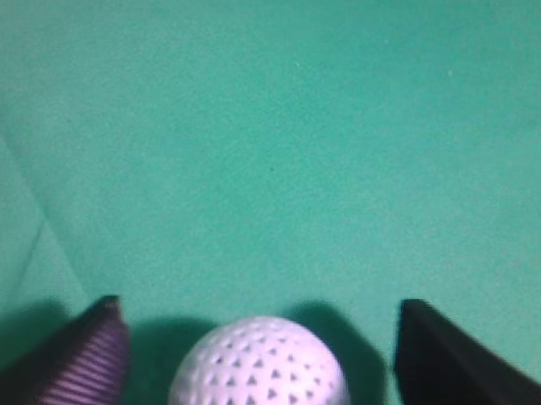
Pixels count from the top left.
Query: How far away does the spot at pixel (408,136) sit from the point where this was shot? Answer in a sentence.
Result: The spot at pixel (408,136) lies at roughly 21.2 cm from the camera.
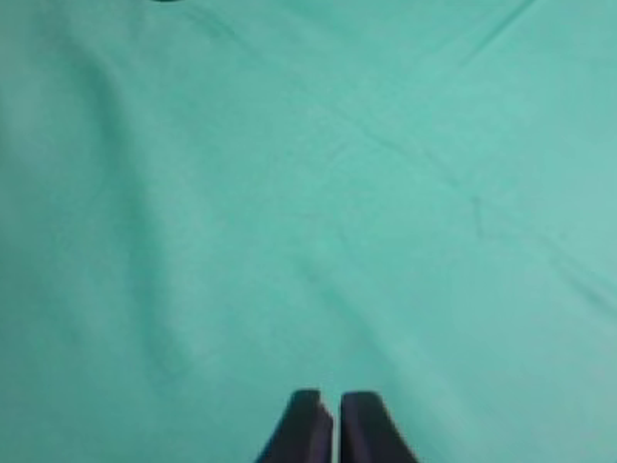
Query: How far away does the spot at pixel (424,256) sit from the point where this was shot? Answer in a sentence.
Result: The spot at pixel (424,256) lies at roughly 46.8 cm from the camera.
